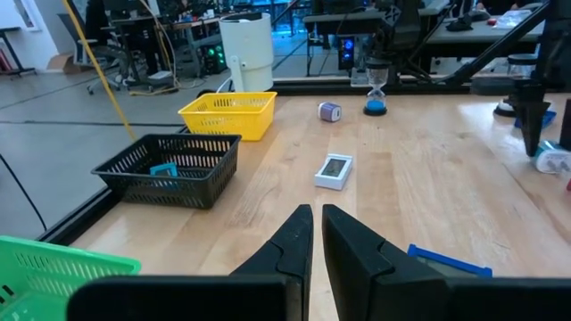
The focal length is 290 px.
- How far does the camera sit from the black basket at <202, 154>? No need to be exact.
- 41 centimetres
- how long is the black basket at <202, 154> actually, not in the image
No need to be exact.
- 17 centimetres
